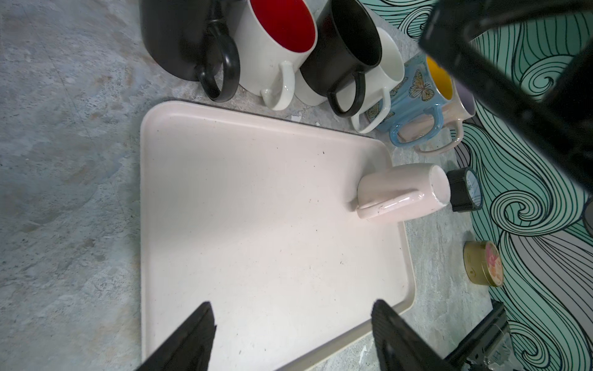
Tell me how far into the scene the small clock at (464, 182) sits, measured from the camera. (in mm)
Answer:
Around 495 millimeters
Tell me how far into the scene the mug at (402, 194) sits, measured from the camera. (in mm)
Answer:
Around 272 millimeters
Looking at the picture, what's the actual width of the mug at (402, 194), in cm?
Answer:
Around 7 centimeters
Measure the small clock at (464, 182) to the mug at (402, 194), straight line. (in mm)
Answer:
Around 348 millimeters
